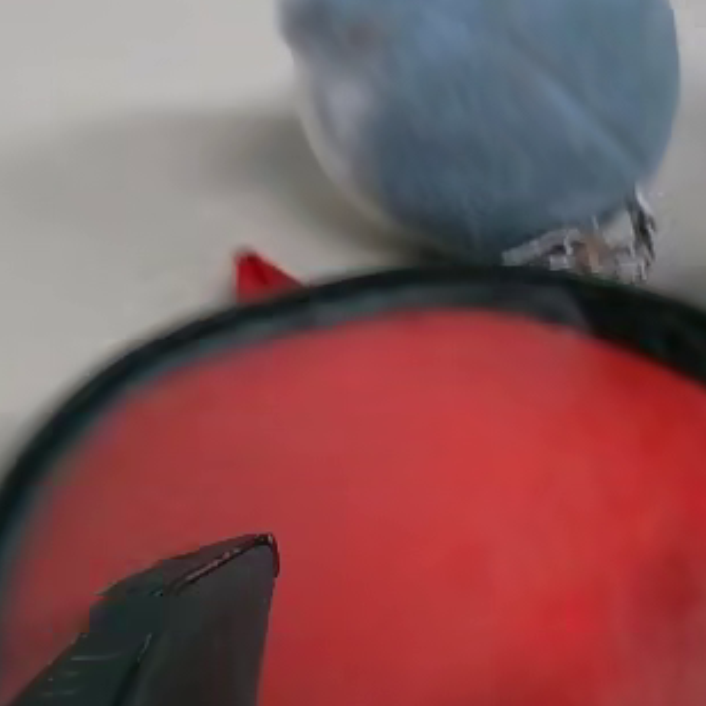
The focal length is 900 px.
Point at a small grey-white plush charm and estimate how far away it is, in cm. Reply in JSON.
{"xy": [484, 49], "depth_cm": 16.8}
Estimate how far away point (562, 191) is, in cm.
18.7
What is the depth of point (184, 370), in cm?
14.0
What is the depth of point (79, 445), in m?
0.126
